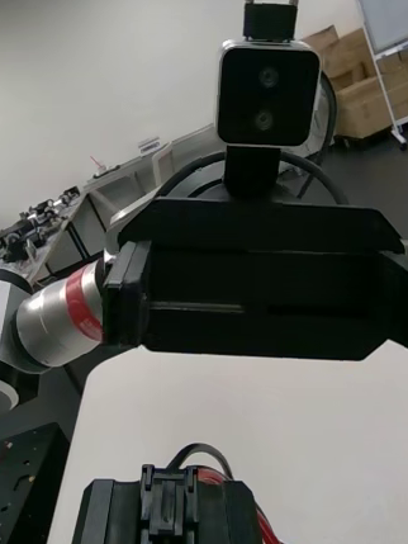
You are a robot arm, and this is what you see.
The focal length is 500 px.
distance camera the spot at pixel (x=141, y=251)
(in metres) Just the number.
0.182

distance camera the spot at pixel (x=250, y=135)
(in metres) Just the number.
0.220

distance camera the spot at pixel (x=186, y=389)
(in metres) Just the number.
0.893

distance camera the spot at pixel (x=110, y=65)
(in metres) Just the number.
4.554

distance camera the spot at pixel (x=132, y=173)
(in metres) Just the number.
4.557

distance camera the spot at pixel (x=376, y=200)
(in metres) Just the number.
3.408

